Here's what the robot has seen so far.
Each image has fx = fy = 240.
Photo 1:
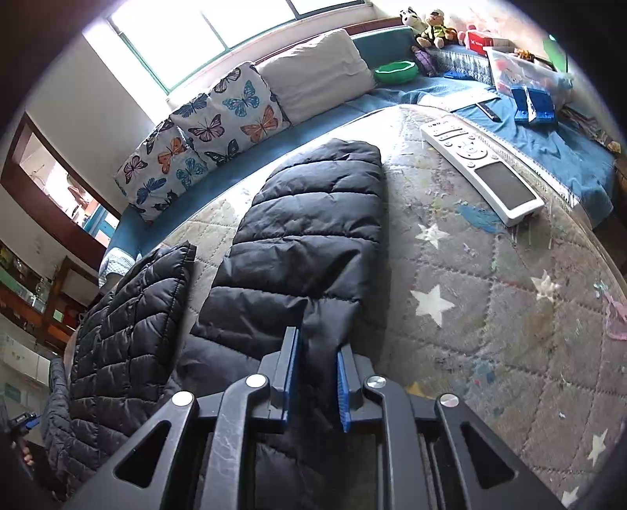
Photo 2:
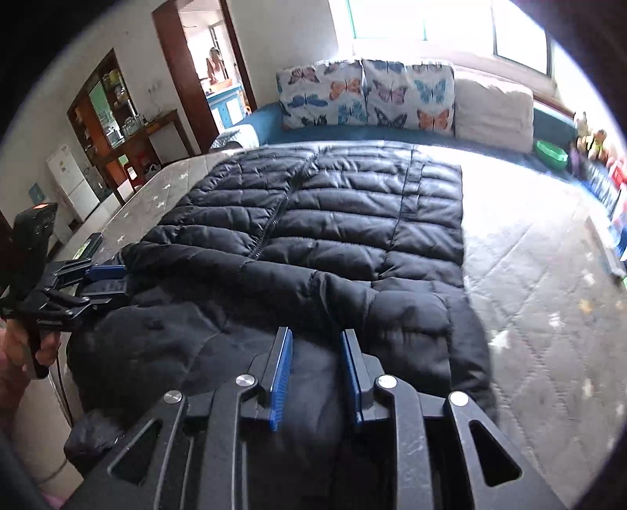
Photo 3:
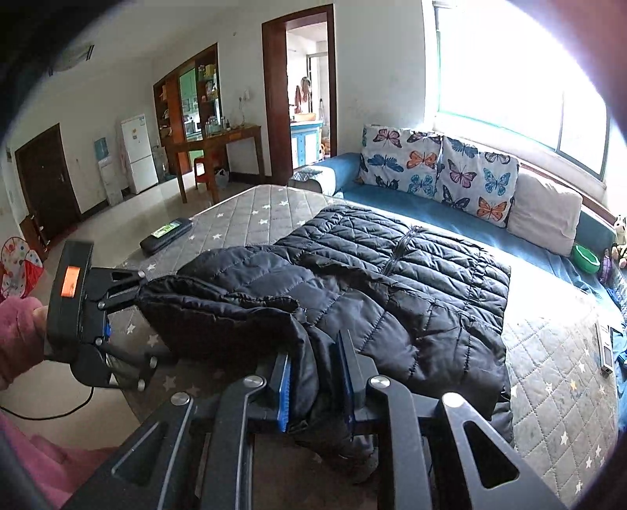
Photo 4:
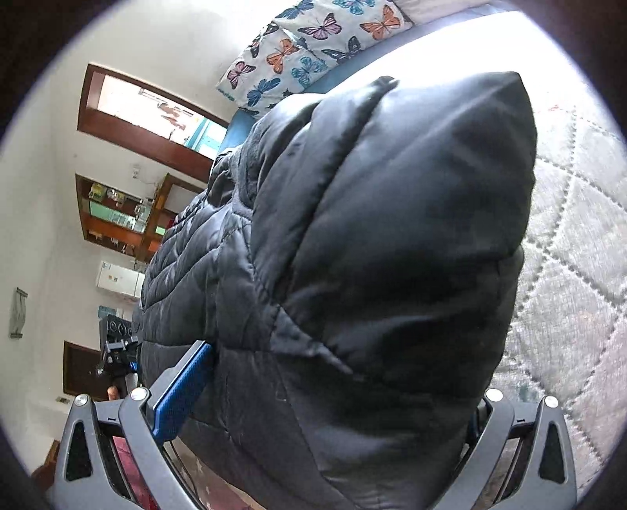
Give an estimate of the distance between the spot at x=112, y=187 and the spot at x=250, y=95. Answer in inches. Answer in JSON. {"answer_in": 95.3}
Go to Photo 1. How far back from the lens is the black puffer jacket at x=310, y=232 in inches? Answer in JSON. {"answer_in": 6.4}
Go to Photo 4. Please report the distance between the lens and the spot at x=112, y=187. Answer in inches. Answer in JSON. {"answer_in": 87.4}
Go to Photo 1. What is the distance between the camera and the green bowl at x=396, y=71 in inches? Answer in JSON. {"answer_in": 38.3}
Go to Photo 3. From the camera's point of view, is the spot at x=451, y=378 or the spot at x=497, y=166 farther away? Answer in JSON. {"answer": "spot at x=497, y=166"}
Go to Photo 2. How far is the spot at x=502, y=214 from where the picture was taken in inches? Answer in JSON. {"answer_in": 10.0}
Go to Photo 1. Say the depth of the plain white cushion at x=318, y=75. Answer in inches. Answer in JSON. {"answer_in": 41.0}
